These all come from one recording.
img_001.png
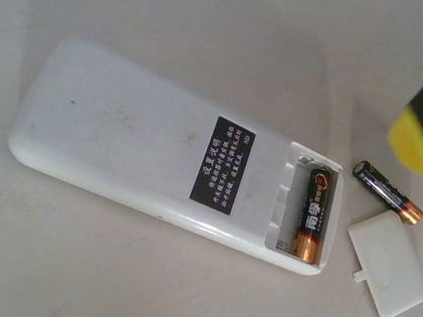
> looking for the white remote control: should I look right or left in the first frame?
Left.
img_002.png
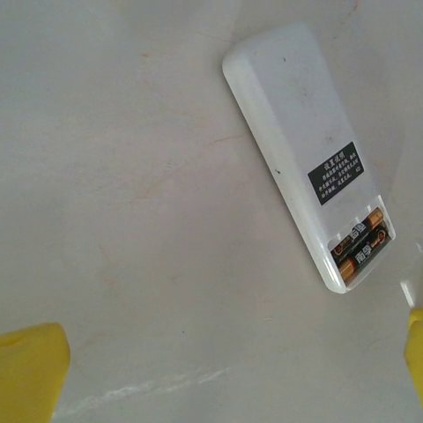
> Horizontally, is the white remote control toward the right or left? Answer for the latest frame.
Right.
